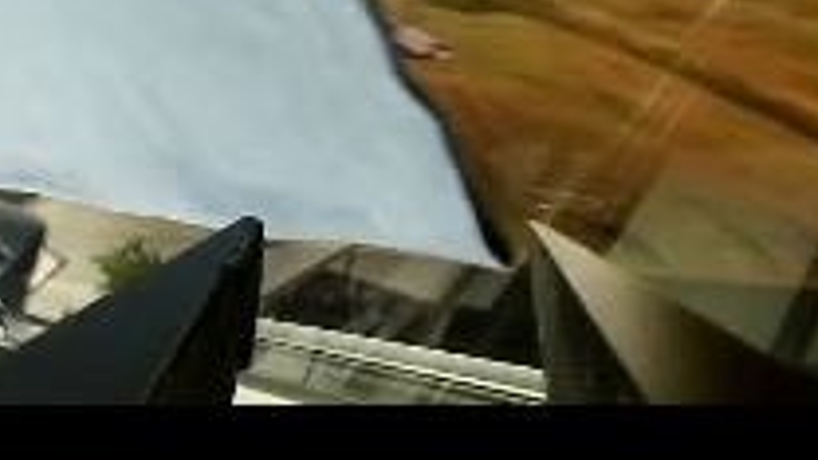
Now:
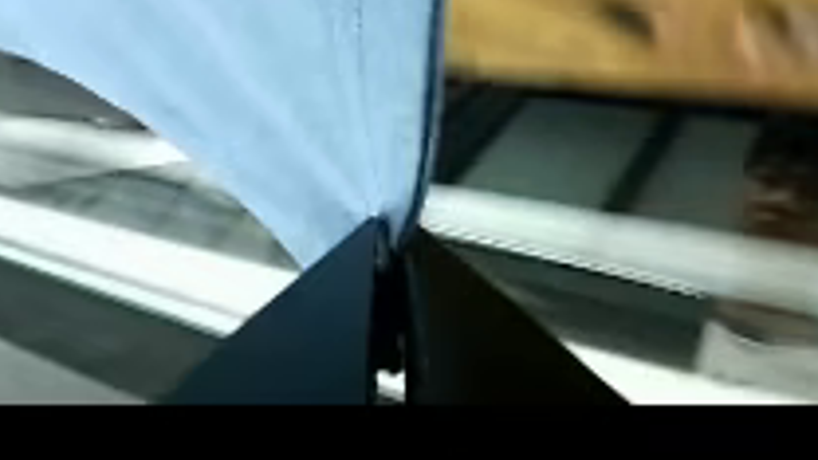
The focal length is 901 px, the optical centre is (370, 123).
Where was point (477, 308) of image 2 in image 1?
on the gripper
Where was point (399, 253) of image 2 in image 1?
on the gripper
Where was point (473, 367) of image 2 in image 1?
on the gripper
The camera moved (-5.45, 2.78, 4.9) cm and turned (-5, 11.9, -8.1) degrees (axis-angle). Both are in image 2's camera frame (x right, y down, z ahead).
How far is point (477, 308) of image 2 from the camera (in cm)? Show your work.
Match in image 1: it moves with the camera, so can't triangulate
Depth by eye ≈ 12.4 cm
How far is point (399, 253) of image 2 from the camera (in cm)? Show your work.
Match in image 1: it moves with the camera, so can't triangulate
Depth by eye ≈ 14.7 cm
